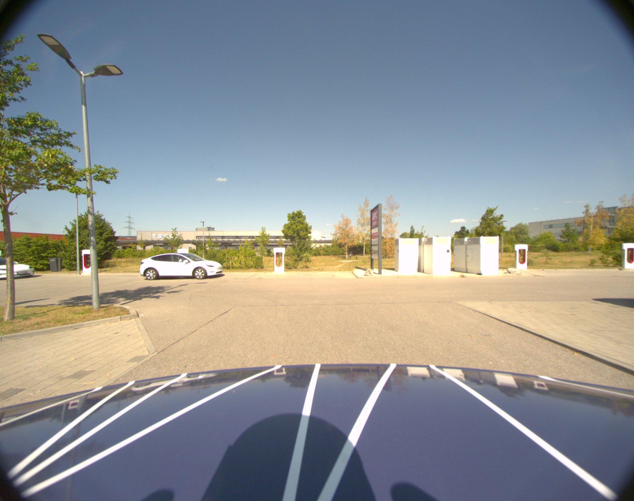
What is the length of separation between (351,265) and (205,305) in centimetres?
1580

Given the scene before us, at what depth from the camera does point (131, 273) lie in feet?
55.0

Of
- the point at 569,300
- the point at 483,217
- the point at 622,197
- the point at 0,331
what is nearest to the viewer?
the point at 0,331

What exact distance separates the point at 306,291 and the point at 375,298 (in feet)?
10.3

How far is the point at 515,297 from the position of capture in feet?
23.8

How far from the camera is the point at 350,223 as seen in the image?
32364 millimetres

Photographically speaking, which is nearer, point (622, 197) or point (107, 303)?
point (107, 303)

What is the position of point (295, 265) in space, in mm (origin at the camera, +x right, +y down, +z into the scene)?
(-1845, 993, 18111)

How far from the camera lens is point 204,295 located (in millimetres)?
8694

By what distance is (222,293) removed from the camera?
913cm

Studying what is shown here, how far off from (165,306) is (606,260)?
29.5 meters

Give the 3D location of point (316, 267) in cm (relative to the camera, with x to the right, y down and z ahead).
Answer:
(-17, 129, 1931)

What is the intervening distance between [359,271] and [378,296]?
8.92 metres

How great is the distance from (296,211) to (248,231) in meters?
62.1

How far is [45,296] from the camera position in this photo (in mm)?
8853

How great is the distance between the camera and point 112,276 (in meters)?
15.9

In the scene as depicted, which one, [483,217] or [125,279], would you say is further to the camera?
[483,217]

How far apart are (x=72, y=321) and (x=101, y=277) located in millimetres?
13967

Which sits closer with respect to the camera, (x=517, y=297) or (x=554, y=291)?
(x=517, y=297)

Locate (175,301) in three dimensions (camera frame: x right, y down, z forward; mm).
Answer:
(-4852, 1667, 7567)

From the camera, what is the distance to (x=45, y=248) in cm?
1927

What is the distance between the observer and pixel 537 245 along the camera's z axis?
4287 centimetres

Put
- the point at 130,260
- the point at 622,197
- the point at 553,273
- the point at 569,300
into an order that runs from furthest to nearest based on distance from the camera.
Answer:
the point at 622,197 > the point at 130,260 > the point at 553,273 > the point at 569,300
